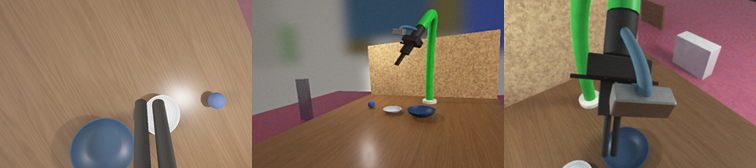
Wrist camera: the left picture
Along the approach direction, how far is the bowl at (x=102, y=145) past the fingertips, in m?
I'd say 0.121 m.

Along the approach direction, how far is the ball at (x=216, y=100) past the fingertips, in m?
I'd say 0.218 m.

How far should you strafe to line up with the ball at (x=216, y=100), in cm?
Roughly 20.8 cm to the right for the ball at (x=216, y=100).

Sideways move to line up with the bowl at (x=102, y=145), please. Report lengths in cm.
Something like 9.7 cm to the left.

